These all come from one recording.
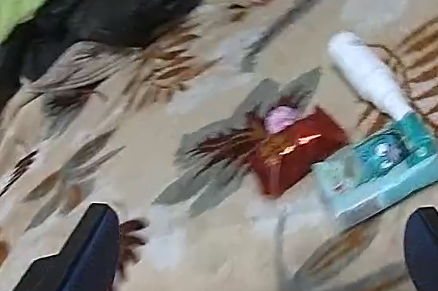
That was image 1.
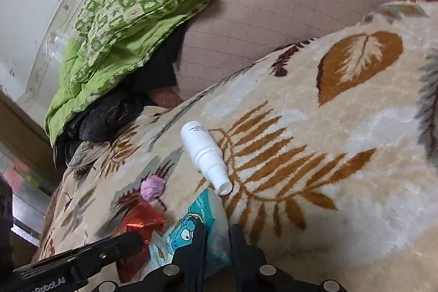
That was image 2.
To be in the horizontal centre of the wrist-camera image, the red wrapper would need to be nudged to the right.
